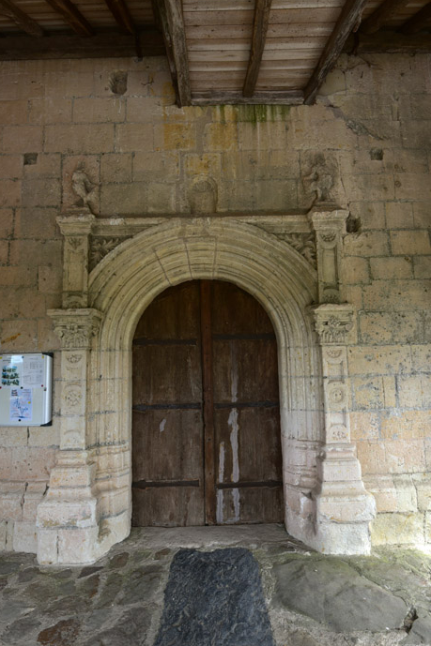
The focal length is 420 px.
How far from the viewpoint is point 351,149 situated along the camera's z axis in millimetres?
3601

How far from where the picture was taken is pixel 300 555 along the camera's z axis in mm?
3021

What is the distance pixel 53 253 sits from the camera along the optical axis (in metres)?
3.45

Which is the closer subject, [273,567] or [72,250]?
[273,567]

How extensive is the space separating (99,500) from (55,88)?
11.2ft

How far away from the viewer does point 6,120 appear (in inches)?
143

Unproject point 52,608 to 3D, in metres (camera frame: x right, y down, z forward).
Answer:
(-0.95, 1.66, 2.46)

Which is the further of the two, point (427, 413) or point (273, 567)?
point (427, 413)

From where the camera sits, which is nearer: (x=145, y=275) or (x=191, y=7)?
(x=191, y=7)

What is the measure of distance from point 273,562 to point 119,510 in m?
1.23

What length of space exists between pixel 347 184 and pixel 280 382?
1759mm

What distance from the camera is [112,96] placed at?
3632mm

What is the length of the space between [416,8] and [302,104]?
3.78ft

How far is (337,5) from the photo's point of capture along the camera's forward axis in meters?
2.71

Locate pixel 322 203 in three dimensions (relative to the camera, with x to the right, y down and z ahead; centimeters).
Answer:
(87, -97, 344)

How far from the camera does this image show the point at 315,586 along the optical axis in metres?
2.61

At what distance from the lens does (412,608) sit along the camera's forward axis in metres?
2.40

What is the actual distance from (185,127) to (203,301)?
1.50 m

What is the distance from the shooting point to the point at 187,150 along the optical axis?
11.7 ft

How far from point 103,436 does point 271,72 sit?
3.15 metres

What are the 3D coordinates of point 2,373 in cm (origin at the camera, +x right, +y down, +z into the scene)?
(-168, 40, 335)
